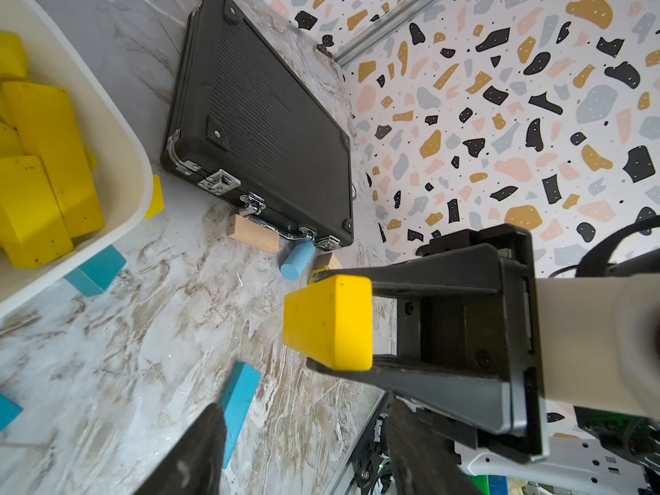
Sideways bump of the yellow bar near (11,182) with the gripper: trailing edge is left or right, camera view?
right
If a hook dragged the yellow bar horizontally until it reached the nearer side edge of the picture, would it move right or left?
left
